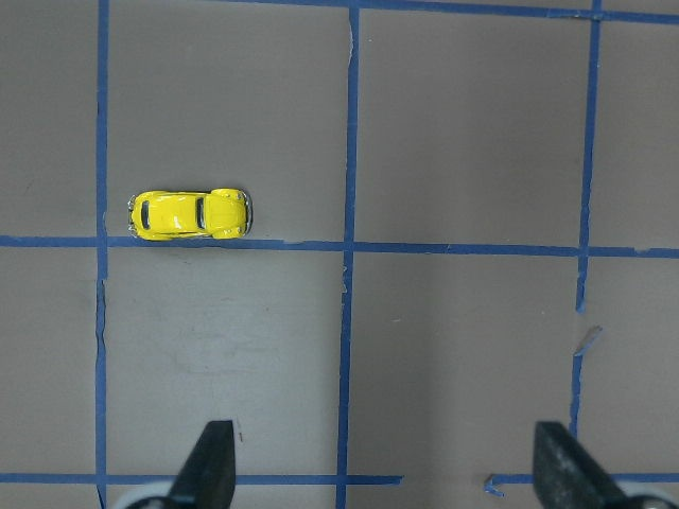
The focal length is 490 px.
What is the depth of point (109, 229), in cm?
48.0
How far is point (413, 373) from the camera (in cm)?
50.2
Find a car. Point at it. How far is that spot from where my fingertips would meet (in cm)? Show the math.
Where the fingertips would meet: pixel (380, 432), depth ≈ 16.0 cm
Car: pixel (220, 212), depth ≈ 45.5 cm
Ahead = object depth - fingertip depth = 45.5 - 16.0 = 29.5 cm
Right of the fingertips ≈ -12.5 cm
Down from the fingertips ≈ -9.8 cm
Distance = √(ahead² + right² + down²) = √(29.5² + (-12.5)² + (-9.8)²) = 33.5 cm
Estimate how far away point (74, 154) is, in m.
0.473
